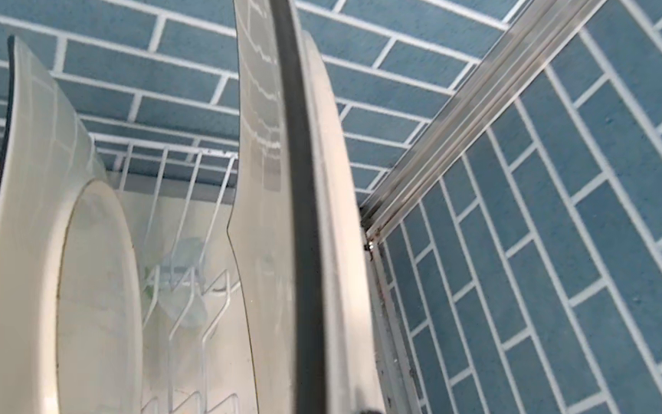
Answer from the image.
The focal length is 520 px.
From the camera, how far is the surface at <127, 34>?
388 millimetres
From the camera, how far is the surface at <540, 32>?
441 millimetres
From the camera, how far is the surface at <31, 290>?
200 millimetres
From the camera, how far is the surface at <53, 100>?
248 millimetres
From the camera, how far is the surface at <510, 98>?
500 millimetres
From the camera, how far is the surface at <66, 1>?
355 millimetres
